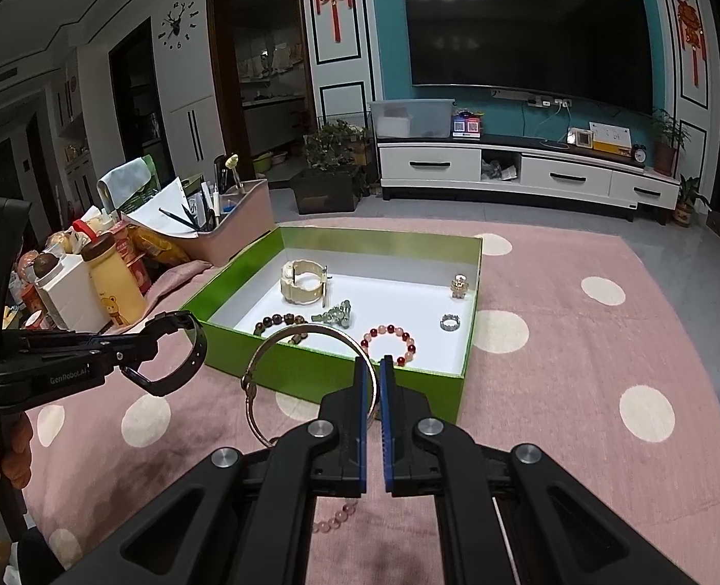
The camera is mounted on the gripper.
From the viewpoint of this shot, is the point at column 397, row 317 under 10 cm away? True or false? false
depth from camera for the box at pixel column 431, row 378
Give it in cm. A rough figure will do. The box at pixel column 431, row 378 sits about 19 cm away.
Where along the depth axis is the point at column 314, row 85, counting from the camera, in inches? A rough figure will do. It's 73 in away.
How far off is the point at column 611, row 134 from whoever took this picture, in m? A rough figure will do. That's 1.37 m.
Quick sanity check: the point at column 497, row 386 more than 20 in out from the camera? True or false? false
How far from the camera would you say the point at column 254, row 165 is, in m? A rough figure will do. 2.95 m from the camera.
